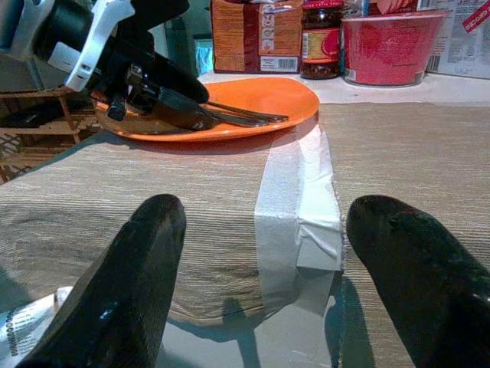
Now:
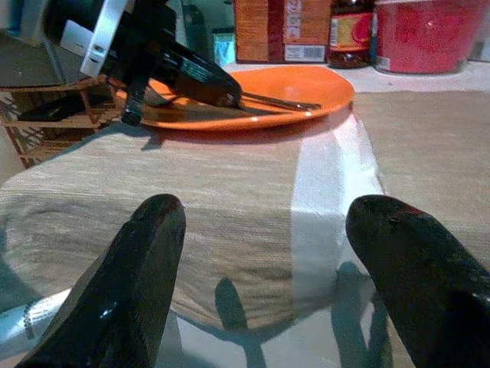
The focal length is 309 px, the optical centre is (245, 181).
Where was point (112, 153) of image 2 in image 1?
[93, 164]
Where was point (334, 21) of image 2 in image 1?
[305, 35]
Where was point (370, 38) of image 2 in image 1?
[338, 51]
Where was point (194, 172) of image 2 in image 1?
[170, 182]
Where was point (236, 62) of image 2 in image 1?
[214, 71]
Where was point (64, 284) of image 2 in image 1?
[47, 290]
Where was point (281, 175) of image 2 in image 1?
[247, 182]
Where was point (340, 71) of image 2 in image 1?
[311, 82]
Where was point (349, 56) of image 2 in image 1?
[320, 67]
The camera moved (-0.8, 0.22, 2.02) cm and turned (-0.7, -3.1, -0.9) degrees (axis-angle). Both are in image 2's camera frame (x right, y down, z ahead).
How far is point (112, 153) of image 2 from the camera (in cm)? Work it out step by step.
Same point in image 1: (93, 164)
Lens distortion: small
With the camera's turn undone = (93, 164) rotated by (0.7, 3.1, 0.9) degrees = (113, 158)
Shift in y = 158 − 153 = 5 px, too small to triangulate
Estimated depth ≈ 21.9 cm
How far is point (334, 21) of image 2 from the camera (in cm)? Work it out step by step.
Same point in image 1: (305, 35)
Lens distortion: small
With the camera's turn undone = (305, 35) rotated by (0.7, 3.1, 0.9) degrees = (325, 30)
Shift in x = 325 − 334 = -9 px, too small to triangulate
Estimated depth ≈ 44.7 cm
